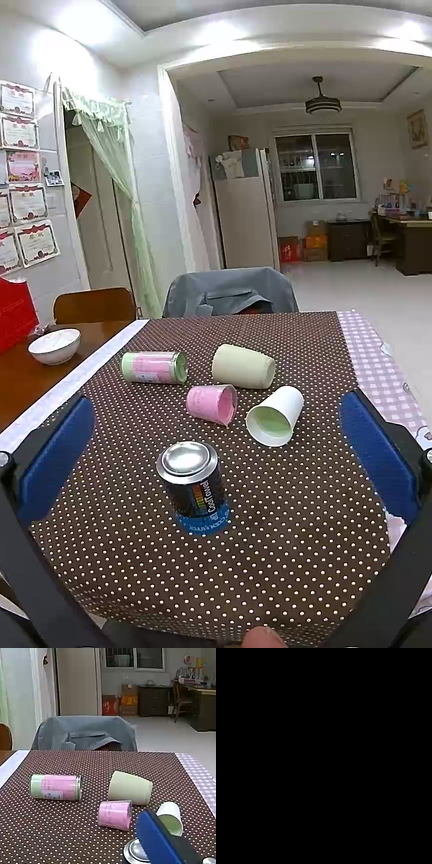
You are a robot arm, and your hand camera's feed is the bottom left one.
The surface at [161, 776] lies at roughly 79.1 cm from the camera.
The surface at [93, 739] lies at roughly 120.2 cm from the camera.
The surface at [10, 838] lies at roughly 47.3 cm from the camera.
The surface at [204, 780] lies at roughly 76.1 cm from the camera.
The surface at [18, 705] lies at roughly 245.2 cm from the camera.
